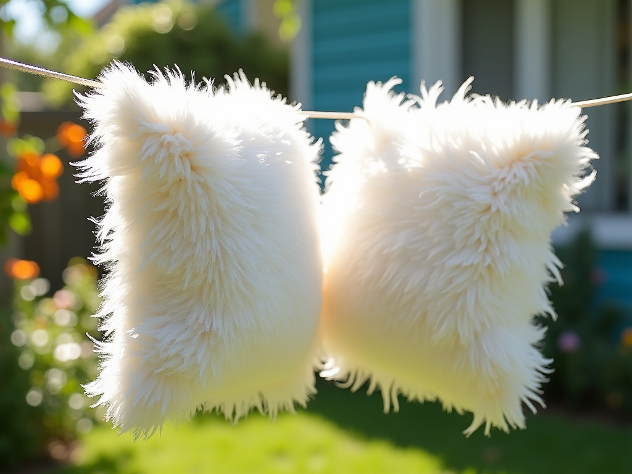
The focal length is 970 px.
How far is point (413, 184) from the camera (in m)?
1.426
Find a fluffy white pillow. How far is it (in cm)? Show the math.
Location: (202, 247)
Opposite edges: (192, 80), (212, 406)
Size in pixels = sqrt((212 - 192)^2 + (406 - 80)^2) = 327 px
True size ≈ 42.0 cm
Depth = focal length * true size / size in pixels = 970 * 42.0 / 327 = 124.6 cm
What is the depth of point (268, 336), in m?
1.305
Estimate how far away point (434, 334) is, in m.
1.395
